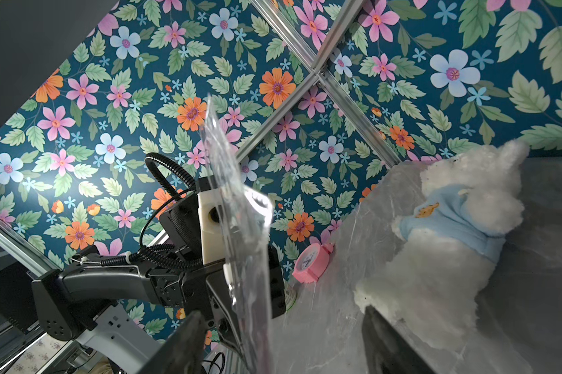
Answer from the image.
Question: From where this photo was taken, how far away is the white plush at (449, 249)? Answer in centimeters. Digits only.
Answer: 27.7

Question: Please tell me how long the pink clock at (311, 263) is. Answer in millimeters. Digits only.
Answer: 132

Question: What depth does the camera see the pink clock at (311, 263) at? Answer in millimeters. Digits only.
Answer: 615

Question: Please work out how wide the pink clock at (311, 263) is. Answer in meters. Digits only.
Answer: 0.089

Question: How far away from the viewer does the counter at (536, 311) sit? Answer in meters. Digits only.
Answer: 0.243

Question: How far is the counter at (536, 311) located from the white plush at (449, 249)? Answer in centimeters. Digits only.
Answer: 9.5

